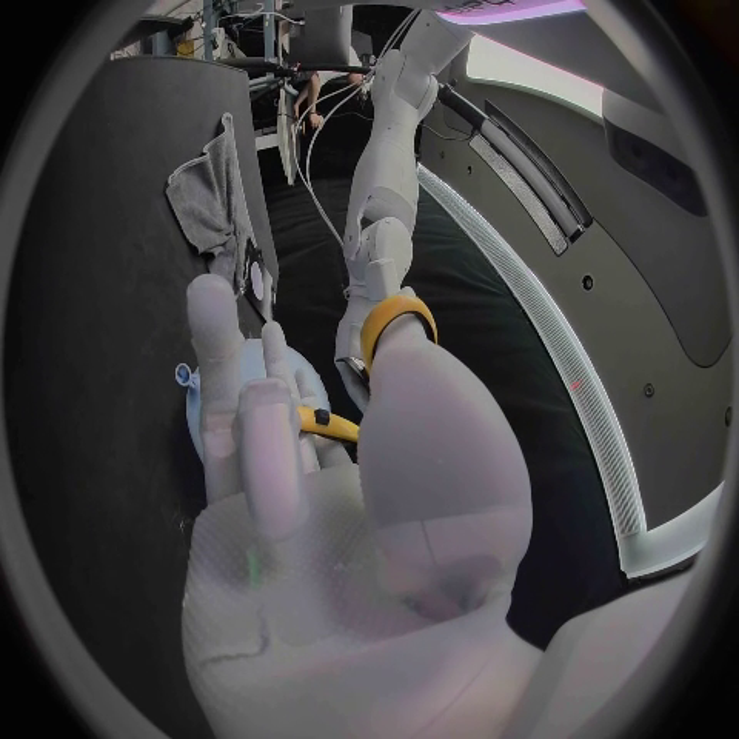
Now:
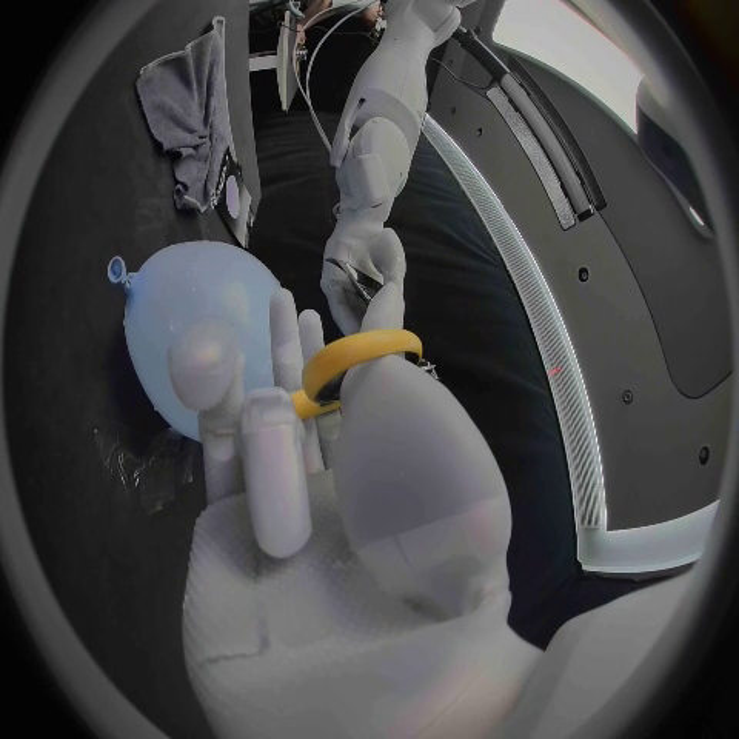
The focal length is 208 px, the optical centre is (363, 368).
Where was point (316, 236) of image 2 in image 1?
[330, 301]
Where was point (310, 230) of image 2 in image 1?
[325, 296]
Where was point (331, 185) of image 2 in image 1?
[340, 250]
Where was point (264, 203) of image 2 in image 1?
[282, 277]
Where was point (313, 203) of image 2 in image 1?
[325, 270]
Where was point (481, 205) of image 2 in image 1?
[480, 240]
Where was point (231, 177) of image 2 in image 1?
[254, 264]
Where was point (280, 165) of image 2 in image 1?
[293, 236]
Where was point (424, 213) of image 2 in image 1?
[428, 261]
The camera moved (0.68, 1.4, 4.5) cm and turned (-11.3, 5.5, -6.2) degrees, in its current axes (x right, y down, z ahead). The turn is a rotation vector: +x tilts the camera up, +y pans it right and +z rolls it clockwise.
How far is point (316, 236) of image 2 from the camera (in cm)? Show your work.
Same point in image 1: (330, 301)
Lens distortion: too large to triangulate
Depth ≈ 95.7 cm
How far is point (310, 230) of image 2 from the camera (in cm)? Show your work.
Same point in image 1: (325, 296)
Lens distortion: too large to triangulate
Depth ≈ 96.2 cm
